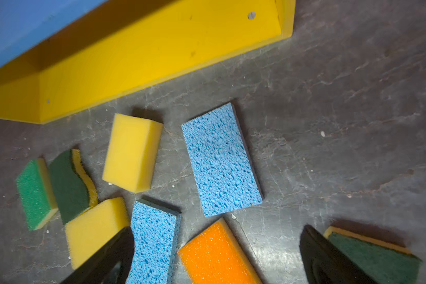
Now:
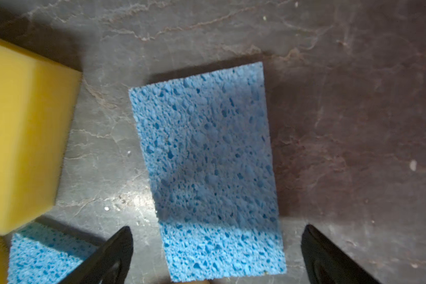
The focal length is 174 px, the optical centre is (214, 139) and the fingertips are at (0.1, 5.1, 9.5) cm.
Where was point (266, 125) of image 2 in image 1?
[236, 127]
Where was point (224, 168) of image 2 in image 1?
[222, 150]
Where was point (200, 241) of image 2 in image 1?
[216, 190]
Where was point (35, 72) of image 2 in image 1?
[150, 124]
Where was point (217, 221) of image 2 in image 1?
[223, 178]
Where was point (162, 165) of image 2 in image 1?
[196, 154]
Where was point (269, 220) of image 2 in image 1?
[247, 172]
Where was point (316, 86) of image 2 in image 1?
[261, 107]
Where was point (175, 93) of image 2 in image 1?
[198, 122]
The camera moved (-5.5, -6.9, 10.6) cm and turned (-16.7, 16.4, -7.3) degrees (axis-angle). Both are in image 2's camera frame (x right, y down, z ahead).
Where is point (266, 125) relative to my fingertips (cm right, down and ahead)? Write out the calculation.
Same point in image 1: (236, 127)
Lens distortion: small
With the camera's turn undone = (236, 127) rotated by (16.7, -16.4, 7.3) degrees = (190, 73)
Parallax in x = 190 - 266 = -76 px
Pixels from centre = 190 - 214 = -24 px
Depth = (focal length · move right - pixels from centre · move ahead) / parallax = (174 · (-5.5) - (-24) · 10.6) / (-76) = (-957 - (-254.4)) / (-76) = -702.6 / (-76) = 9.2 cm
Right of the camera = (x - centre x) · depth / focal length = (266 - 214) · 9.2 / 174 = 2.7 cm
Down from the camera = (y - centre y) · depth / focal length = (125 - 139) · 9.2 / 174 = -0.7 cm
Offset = (right, down, depth) - fingertips = (2.7, -0.7, 9.2) - (0.1, 5.1, 9.5) = (2.6, -5.8, -0.3) cm
Between the fingers? no
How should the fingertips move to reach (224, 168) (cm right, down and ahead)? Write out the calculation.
Same point in image 1: (222, 150)
Lens distortion: small
With the camera's turn undone = (222, 150) rotated by (16.7, -16.4, 7.3) degrees = (173, 96)
Parallax in y = 96 - 168 = -72 px
Pixels from centre = 96 - 139 = -43 px
Depth = (focal length · move down - pixels from centre · move ahead) / parallax = (174 · (-6.9) - (-43) · 10.6) / (-72) = (-1200.6 - (-455.8)) / (-72) = -744.8 / (-72) = 10.3 cm
Right of the camera = (x - centre x) · depth / focal length = (224 - 214) · 10.3 / 174 = 0.6 cm
Down from the camera = (y - centre y) · depth / focal length = (168 - 139) · 10.3 / 174 = 1.7 cm
Offset = (right, down, depth) - fingertips = (0.6, 1.7, 10.3) - (0.1, 5.1, 9.5) = (0.5, -3.4, 0.8) cm
Between the fingers? no
